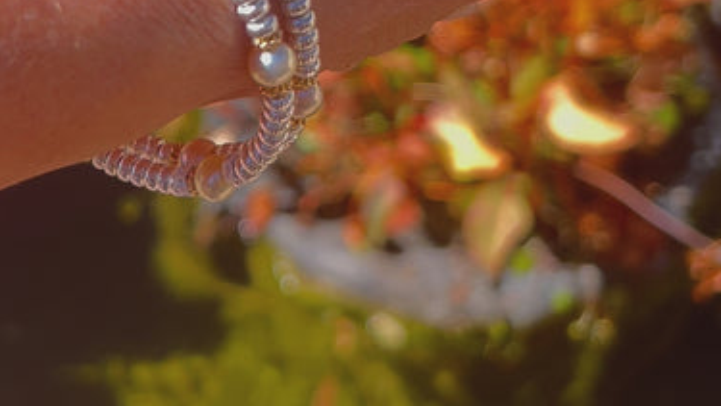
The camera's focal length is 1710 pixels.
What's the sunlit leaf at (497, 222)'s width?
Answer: 2.8 cm.
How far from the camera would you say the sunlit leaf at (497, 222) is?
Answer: 70.0 cm.
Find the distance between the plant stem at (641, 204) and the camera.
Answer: 73.8 cm.
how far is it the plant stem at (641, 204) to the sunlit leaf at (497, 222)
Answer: 7.8 cm.
